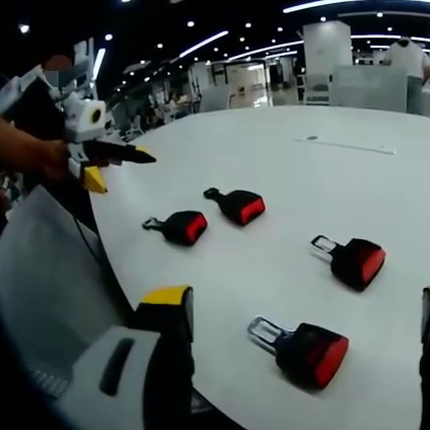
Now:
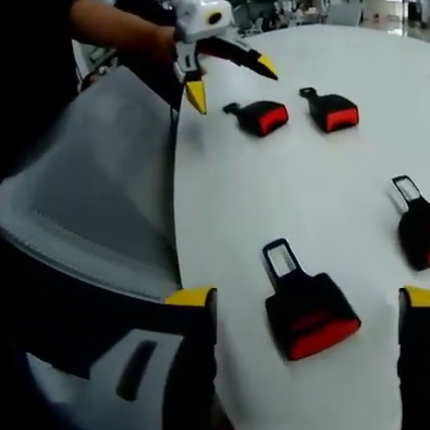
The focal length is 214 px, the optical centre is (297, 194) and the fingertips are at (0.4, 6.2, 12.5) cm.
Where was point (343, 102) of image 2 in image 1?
[248, 196]
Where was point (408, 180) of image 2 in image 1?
[322, 237]
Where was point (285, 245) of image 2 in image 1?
[263, 321]
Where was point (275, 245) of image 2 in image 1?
[256, 324]
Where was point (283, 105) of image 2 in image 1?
[200, 213]
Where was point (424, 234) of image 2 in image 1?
[353, 267]
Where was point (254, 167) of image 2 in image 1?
[198, 273]
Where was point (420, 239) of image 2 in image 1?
[352, 271]
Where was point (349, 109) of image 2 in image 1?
[255, 200]
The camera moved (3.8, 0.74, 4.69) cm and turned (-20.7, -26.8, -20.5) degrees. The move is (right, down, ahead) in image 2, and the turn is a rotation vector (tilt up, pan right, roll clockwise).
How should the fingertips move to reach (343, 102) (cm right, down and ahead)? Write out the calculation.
Same point in image 1: (248, 196)
Lens distortion: too large to triangulate
Depth by eye ≈ 25.5 cm
Right of the camera ≈ 5.9 cm
Down from the camera ≈ -11.9 cm
From the fingertips = (right, down, depth) - fingertips = (5.9, -11.9, 25.5) - (0.4, 6.2, 12.5) = (5.5, -18.1, 13.0) cm
Between the fingers? no
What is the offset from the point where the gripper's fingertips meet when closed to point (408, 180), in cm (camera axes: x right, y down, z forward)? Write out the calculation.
Same point in image 1: (322, 237)
Lens distortion: too large to triangulate
Depth by eye ≈ 18.7 cm
Right of the camera ≈ 10.7 cm
Down from the camera ≈ -1.4 cm
From the fingertips = (right, down, depth) - fingertips = (10.7, -1.4, 18.7) - (0.4, 6.2, 12.5) = (10.3, -7.6, 6.2) cm
Between the fingers? no
